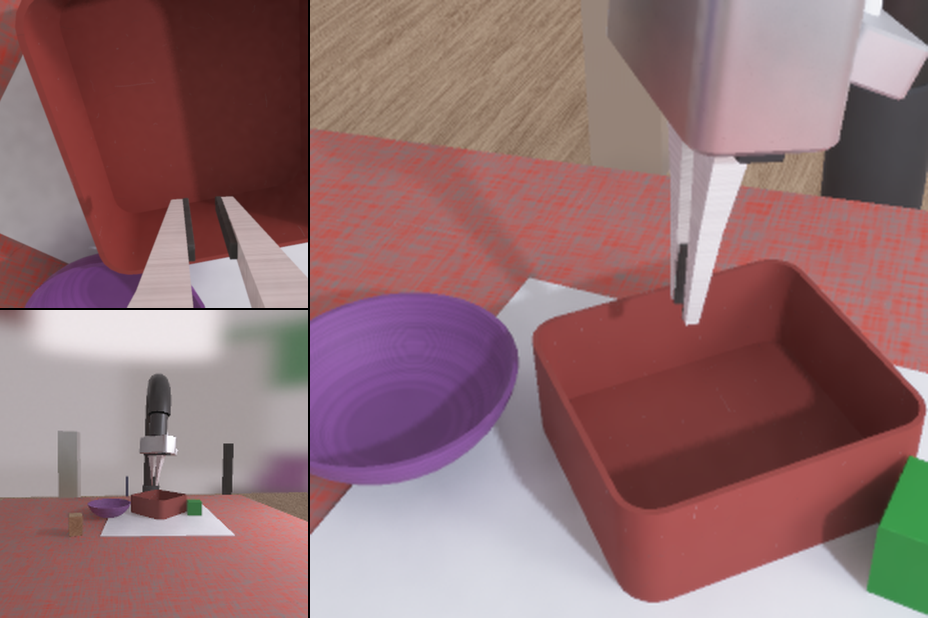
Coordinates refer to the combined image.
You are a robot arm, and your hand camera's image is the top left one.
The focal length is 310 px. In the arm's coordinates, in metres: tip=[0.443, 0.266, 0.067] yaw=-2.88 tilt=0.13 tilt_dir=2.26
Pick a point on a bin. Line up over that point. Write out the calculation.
Bin: at (201, 113)
Spot straight below the gripper: (180, 127)
Gap right in the image: about 0.013 m
Gap up in the image: about 0.008 m
Image right, in the arm's axes = (cos(yaw), sin(yaw)) = (cos(-2.88), sin(-2.88)) = (-0.966, -0.259)
Image up, in the arm's axes = (-sin(yaw), cos(yaw)) = (0.259, -0.966)
Move = gap right * image right + gap up * image up = 0.013 * (-0.966, -0.259) + 0.008 * (0.259, -0.966) = (-0.010, -0.011) m
Target = tip + move = (0.443, 0.266) + (-0.010, -0.011) = (0.433, 0.255) m
Length of the move = sqrt((-0.010)^2 + (-0.011)^2) = 0.015 m
Lined up already (within 0.02 m)? 0.015 < 0.02, so yes
